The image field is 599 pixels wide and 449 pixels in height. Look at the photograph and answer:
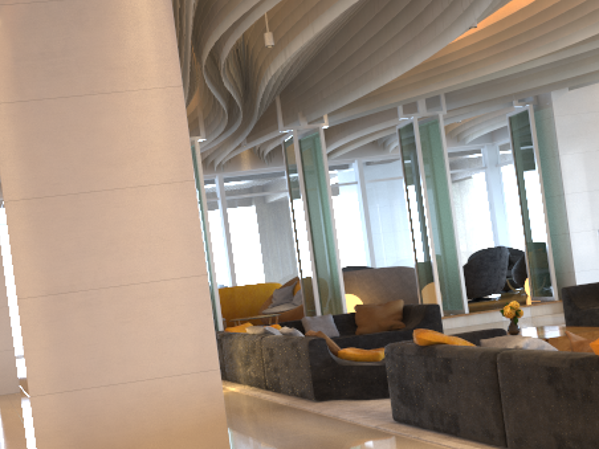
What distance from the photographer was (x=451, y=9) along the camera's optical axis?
12621mm

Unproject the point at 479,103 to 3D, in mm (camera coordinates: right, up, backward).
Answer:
(2971, 2000, -20089)

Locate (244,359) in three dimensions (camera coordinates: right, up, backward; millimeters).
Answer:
(-604, -1480, -12807)

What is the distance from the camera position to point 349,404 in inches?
395

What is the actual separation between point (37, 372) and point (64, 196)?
1.14 m

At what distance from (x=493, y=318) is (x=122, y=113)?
1237 centimetres

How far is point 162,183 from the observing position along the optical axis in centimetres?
763

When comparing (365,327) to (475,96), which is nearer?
(365,327)

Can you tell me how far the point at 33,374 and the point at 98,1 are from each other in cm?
244

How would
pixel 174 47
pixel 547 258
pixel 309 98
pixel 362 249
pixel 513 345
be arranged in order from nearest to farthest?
pixel 513 345 < pixel 174 47 < pixel 309 98 < pixel 547 258 < pixel 362 249

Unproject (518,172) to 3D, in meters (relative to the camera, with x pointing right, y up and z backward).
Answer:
(3.66, 0.85, -20.22)

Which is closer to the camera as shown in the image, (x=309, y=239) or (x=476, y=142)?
(x=309, y=239)

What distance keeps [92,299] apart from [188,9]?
3.93 m

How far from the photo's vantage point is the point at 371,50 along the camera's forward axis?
48.2 feet

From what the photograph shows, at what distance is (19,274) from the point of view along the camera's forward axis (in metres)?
7.32

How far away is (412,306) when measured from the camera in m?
15.1

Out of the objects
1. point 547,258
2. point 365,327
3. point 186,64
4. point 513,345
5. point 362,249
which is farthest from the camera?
point 362,249

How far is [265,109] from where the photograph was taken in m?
17.7

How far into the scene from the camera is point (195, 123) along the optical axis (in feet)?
62.7

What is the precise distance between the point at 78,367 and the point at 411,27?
7.47 m

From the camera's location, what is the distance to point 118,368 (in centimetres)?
746

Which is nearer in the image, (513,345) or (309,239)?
(513,345)

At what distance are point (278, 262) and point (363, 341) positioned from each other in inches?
451
